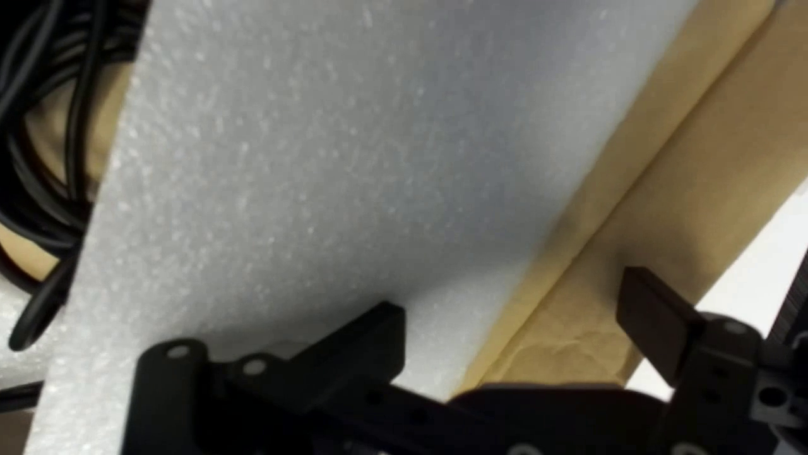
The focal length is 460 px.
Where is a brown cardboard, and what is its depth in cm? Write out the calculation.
Position in the image: (681, 189)
Edge pixels: (633, 183), (732, 263)
Size in the image = sqrt((732 - 633)^2 + (263 - 183)^2) = 127 px
True size: about 4.1 cm
Distance = focal length * true size / size in the image = 460 * 4.1 / 127 = 14.9 cm
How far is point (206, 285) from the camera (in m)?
0.107
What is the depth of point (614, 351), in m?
0.170
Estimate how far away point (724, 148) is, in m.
0.146
